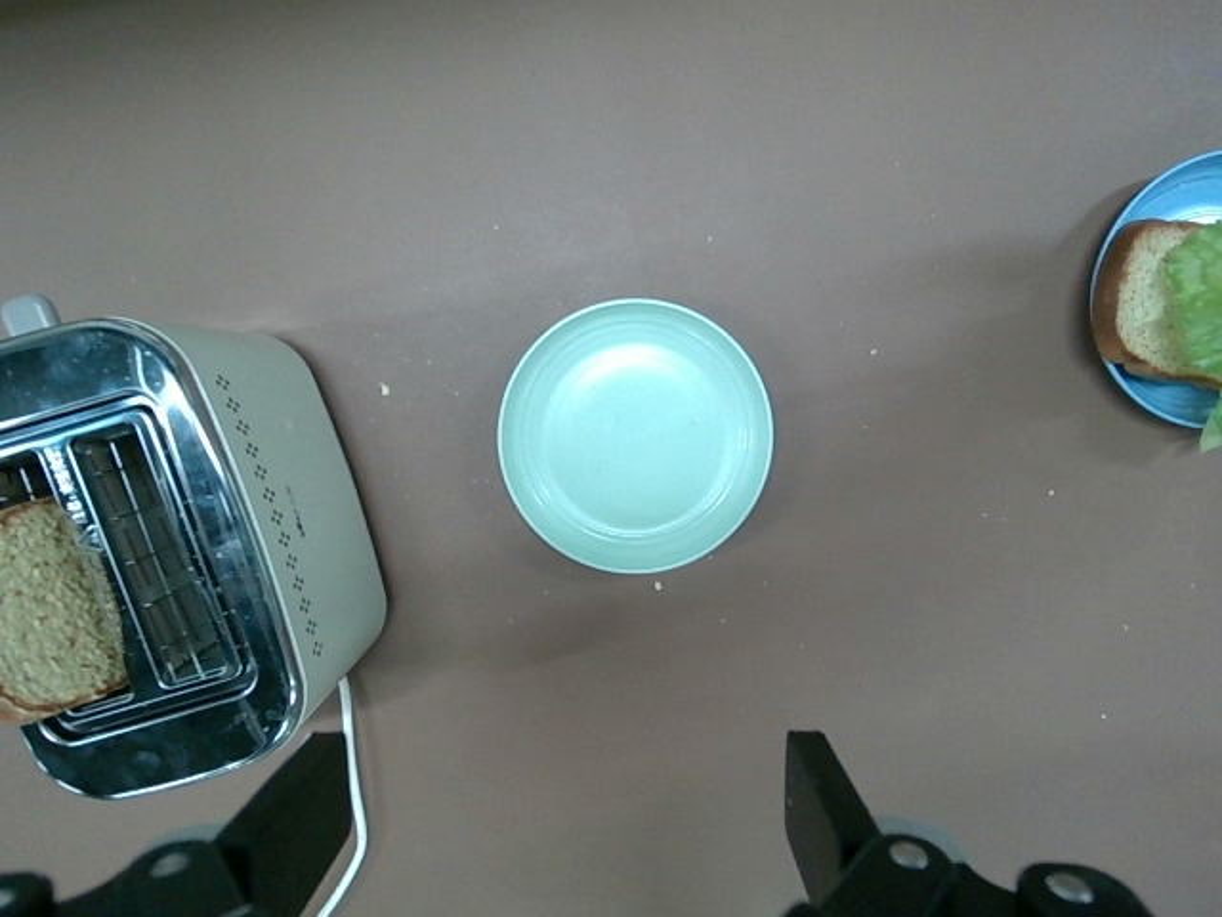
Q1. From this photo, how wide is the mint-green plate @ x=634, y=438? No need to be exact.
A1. 20 cm

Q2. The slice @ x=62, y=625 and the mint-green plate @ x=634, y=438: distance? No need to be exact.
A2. 36 cm

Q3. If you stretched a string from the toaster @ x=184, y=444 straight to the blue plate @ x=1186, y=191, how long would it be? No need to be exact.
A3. 68 cm

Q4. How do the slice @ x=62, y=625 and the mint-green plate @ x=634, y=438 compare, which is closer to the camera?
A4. the slice

